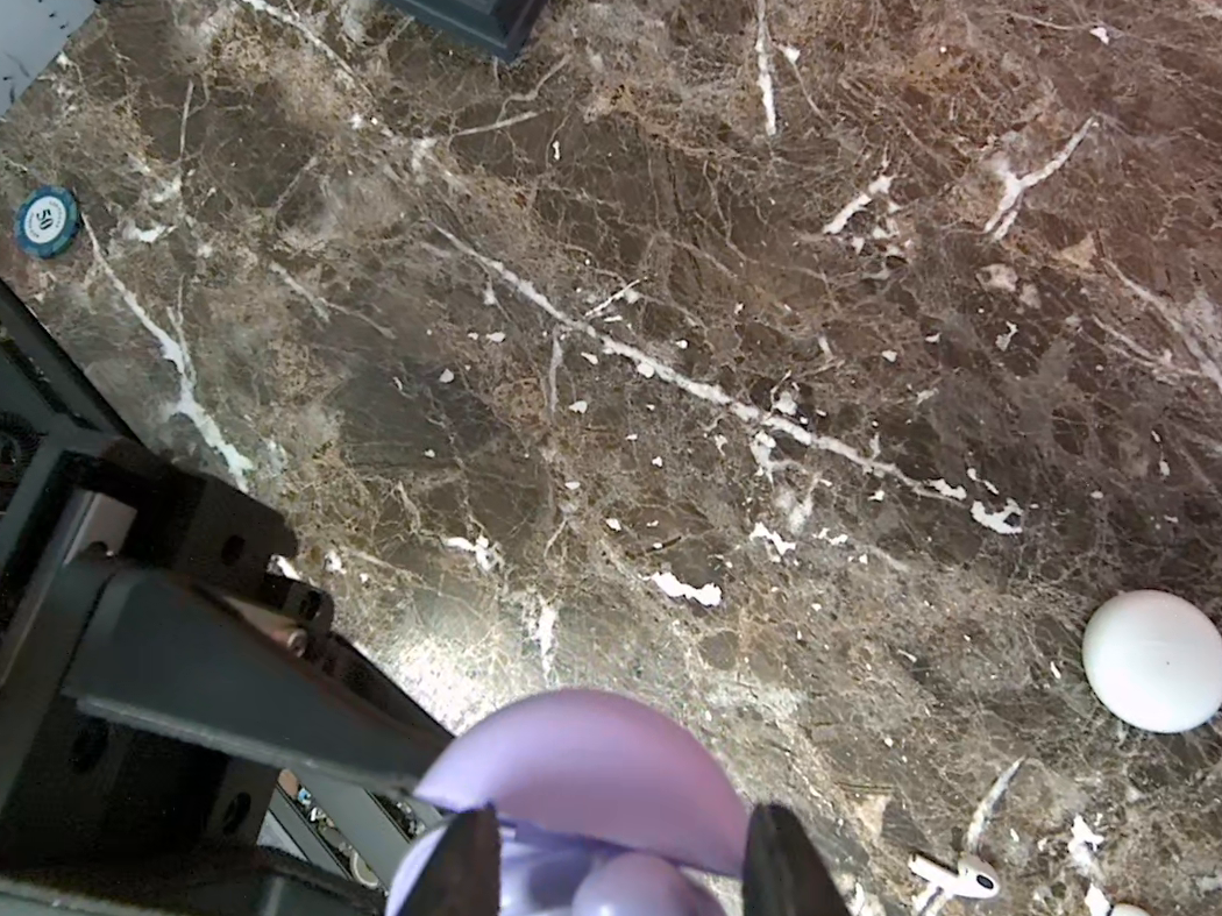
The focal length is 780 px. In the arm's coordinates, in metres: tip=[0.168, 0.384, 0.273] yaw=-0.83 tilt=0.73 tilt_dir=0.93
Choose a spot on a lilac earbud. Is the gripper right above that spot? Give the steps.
Lilac earbud: at (634, 911)
Spot straight below the gripper: (621, 836)
Gap right in the image ≈ 0.002 m
Gap up in the image ≈ -0.007 m
Image right, in the arm's axes = (cos(yaw), sin(yaw)) = (cos(-0.83), sin(-0.83)) = (0.675, -0.738)
Image up, in the arm's axes = (-sin(yaw), cos(yaw)) = (0.738, 0.675)
Move = gap right × image right + gap up × image up = 0.002 × (0.675, -0.738) + (-0.007) × (0.738, 0.675) = (-0.004, -0.006) m
New position = tip + move = (0.168, 0.384) + (-0.004, -0.006) = (0.164, 0.378) m
Length of the move = √((-0.004)² + (-0.006)²) = 0.007 m
Lined up (within 0.02 m)? 0.007 < 0.02, so yes
